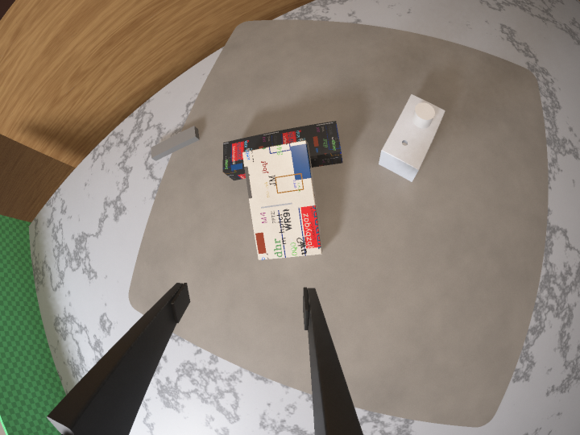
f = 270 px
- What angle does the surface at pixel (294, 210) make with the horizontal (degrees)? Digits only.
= 18
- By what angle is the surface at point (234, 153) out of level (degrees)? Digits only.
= 0
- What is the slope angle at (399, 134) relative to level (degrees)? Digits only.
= 0
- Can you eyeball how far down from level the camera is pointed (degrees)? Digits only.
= 72
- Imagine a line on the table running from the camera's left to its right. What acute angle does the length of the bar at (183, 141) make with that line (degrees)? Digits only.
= 15
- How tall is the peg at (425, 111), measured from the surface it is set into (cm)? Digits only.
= 1.5
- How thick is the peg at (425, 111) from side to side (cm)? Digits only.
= 1.8
